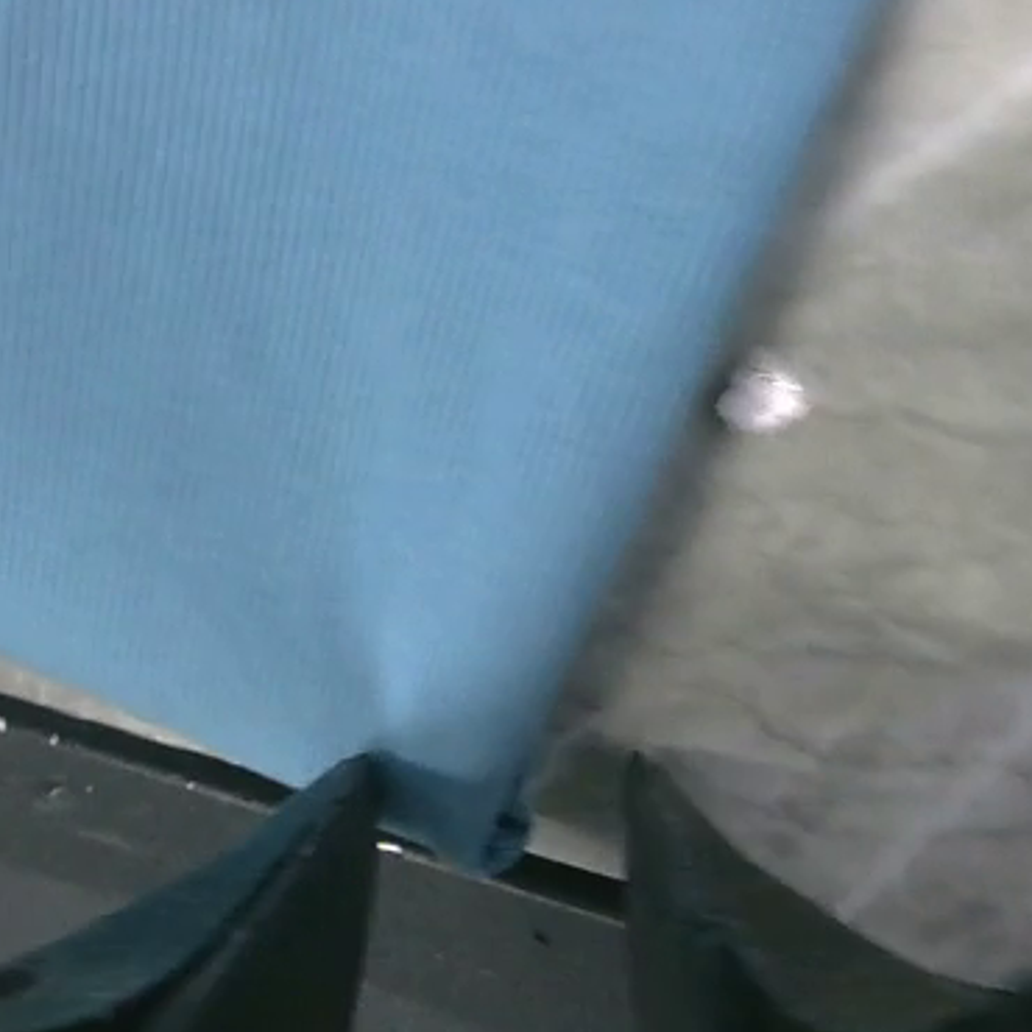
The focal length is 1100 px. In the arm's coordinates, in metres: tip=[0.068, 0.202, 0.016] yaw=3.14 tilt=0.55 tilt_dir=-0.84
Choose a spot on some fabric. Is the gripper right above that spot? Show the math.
Fabric: at (224, 352)
Where the gripper would land: (495, 791)
Error right in the picture ≈ -0.031 m
Error up in the picture ≈ 0.057 m
Picture right, in the arm's axes = (cos(yaw), sin(yaw)) = (cos(3.14), sin(3.14)) = (-1.000, 0.002)
Picture up, in the arm's axes = (-sin(yaw), cos(yaw)) = (-0.002, -1.000)
Move = error right × picture right + error up × picture up = -0.031 × (-1.000, 0.002) + 0.057 × (-0.002, -1.000) = (0.031, -0.057) m
Target = tip + move = (0.068, 0.202) + (0.031, -0.057) = (0.099, 0.145) m
Length of the move = √(0.031² + (-0.057)²) = 0.065 m
Lined up (within 0.02 m)? 0.065 ≥ 0.02, so no
